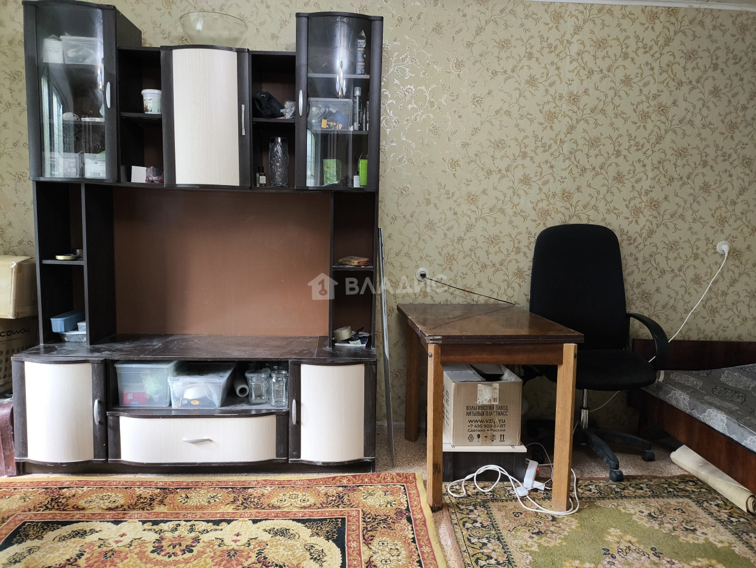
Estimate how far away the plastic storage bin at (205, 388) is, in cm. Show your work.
Edges: (168, 380), (231, 380)
True span ≈ 31.6 cm
Apparent span = 231 - 168 = 63 px
Focal length ≈ 550 px
Distance = focal length × true span / apparent span = 550 × 31.6 / 63 = 275.9 cm
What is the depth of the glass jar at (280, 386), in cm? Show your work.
Edges: (279, 369), (279, 407)
True span ≈ 18.1 cm
Apparent span = 407 - 369 = 38 px
Distance = focal length × true span / apparent span = 550 × 18.1 / 38 = 262.0 cm
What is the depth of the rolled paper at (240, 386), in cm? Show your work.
Edges: (235, 372), (244, 396)
True span ≈ 13.8 cm
Apparent span = √((244 - 235)² + (396 - 372)²) = 26 px
Distance = focal length × true span / apparent span = 550 × 13.8 / 26 = 291.9 cm
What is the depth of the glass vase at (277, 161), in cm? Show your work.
Edges: (278, 136), (278, 186)
True span ≈ 24.8 cm
Apparent span = 186 - 136 = 50 px
Distance = focal length × true span / apparent span = 550 × 24.8 / 50 = 272.8 cm
